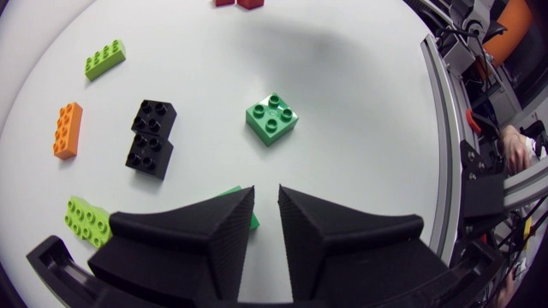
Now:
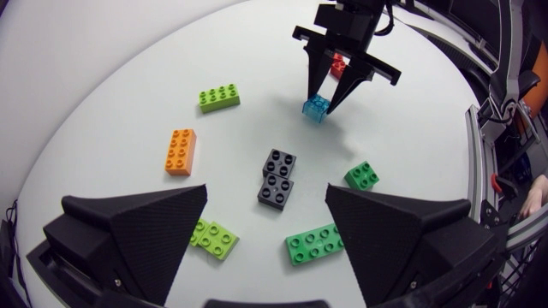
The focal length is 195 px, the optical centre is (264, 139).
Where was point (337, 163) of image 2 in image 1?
[236, 103]
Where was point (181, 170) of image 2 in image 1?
[65, 151]
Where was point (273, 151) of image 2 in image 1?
[143, 103]
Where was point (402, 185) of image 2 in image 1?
[341, 123]
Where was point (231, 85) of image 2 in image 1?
[115, 41]
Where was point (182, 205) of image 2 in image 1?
on the gripper
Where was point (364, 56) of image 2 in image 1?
out of view
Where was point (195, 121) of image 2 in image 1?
[83, 91]
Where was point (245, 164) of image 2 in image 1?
[122, 127]
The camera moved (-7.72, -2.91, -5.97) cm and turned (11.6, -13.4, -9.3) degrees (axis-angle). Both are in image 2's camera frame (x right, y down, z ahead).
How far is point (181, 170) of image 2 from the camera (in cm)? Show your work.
In image 1: (65, 151)
Lens distortion: too large to triangulate
Depth by eye ≈ 23.0 cm
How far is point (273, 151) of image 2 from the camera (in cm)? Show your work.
In image 1: (143, 103)
Lens distortion: too large to triangulate
Depth by eye ≈ 23.2 cm
